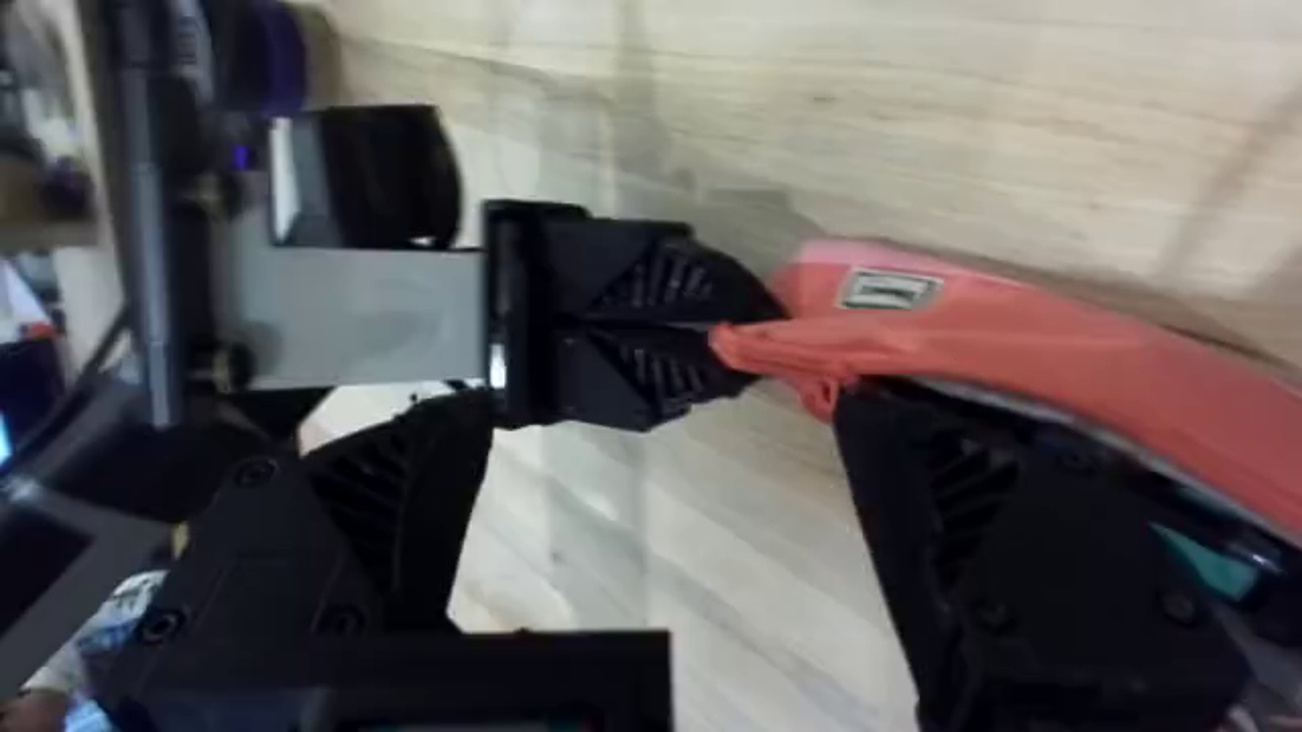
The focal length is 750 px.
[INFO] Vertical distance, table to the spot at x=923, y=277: 3.3cm.
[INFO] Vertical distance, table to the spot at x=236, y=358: 22.0cm.
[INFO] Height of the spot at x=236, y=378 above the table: 22.2cm.
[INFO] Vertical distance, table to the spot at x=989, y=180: 0.0cm.
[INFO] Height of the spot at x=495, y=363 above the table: 12.7cm.
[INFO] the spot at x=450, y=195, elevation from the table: 10.7cm.
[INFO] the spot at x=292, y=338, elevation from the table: 19.9cm.
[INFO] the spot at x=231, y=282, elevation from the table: 21.5cm.
